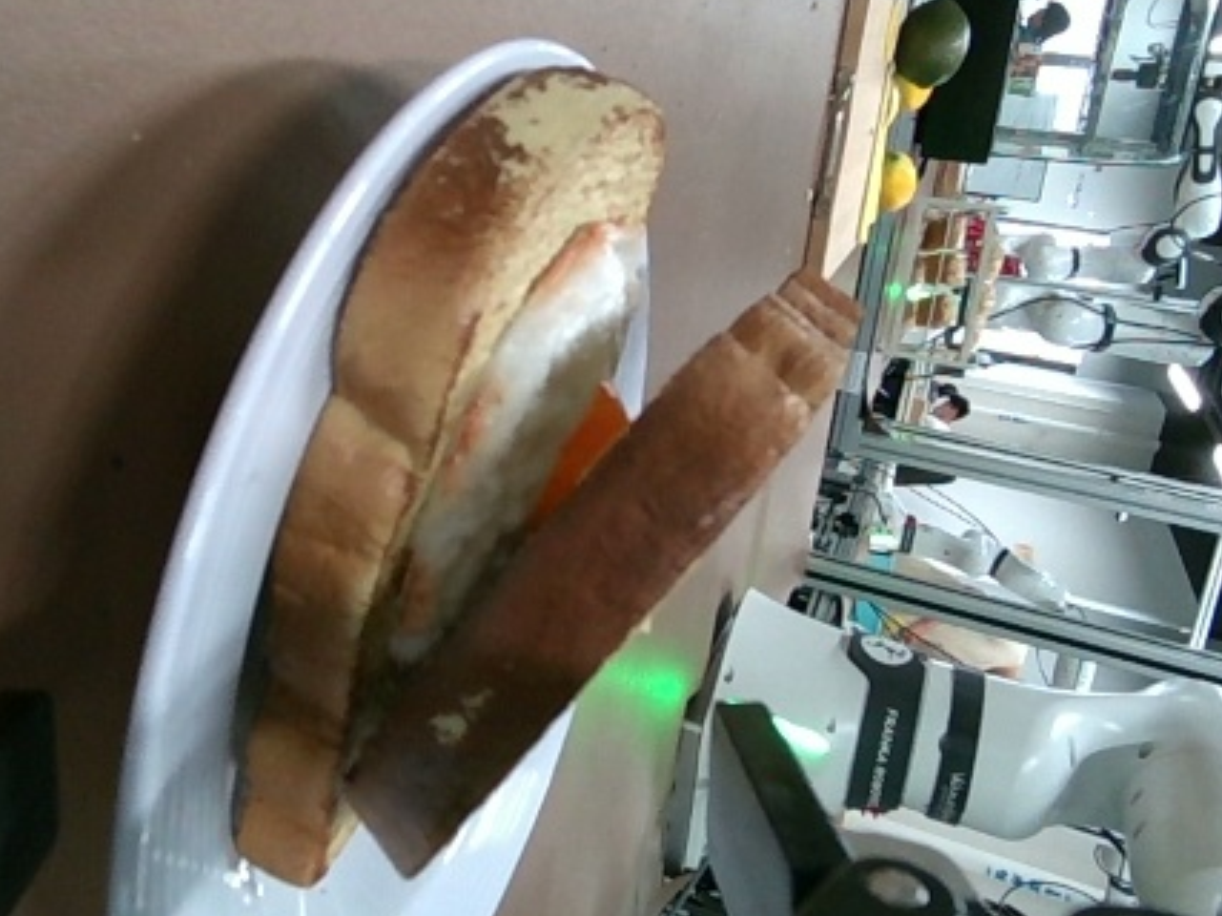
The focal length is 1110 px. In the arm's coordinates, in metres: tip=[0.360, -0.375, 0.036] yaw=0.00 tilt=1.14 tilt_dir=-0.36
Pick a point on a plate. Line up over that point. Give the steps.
Plate: at (233, 914)
Going straight down, the gripper lands at: (385, 761)
Error right in the picture ~ -0.005 m
Error up in the picture ~ -0.043 m
Picture right, in the arm's axes = (cos(yaw), sin(yaw)) = (cos(0.00), sin(0.00)) = (1.000, 0.000)
Picture up, in the arm's axes = (-sin(yaw), cos(yaw)) = (0.000, 1.000)
Move = error right * picture right + error up * picture up = -0.005 * (1.000, 0.000) + (-0.043) * (0.000, 1.000) = (-0.005, -0.043) m
Goal = tip + move = (0.360, -0.375) + (-0.005, -0.043) = (0.355, -0.418) m
Distance to move = sqrt((-0.005)**2 + (-0.043)**2) = 0.043 m
Already lined up (within 0.02 m)? 0.043 >= 0.02, so no
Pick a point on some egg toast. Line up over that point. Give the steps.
Egg toast: at (433, 362)
Going straight down, the gripper lands at: (385, 761)
Error right in the picture ~ 0.019 m
Error up in the picture ~ 0.057 m
Picture right, in the arm's axes = (cos(yaw), sin(yaw)) = (cos(0.00), sin(0.00)) = (1.000, 0.000)
Picture up, in the arm's axes = (-sin(yaw), cos(yaw)) = (0.000, 1.000)
Move = error right * picture right + error up * picture up = 0.019 * (1.000, 0.000) + 0.057 * (0.000, 1.000) = (0.019, 0.057) m
Goal = tip + move = (0.360, -0.375) + (0.019, 0.057) = (0.379, -0.318) m
Distance to move = sqrt(0.019**2 + 0.057**2) = 0.060 m
Already lined up (within 0.02 m)? 0.060 >= 0.02, so no
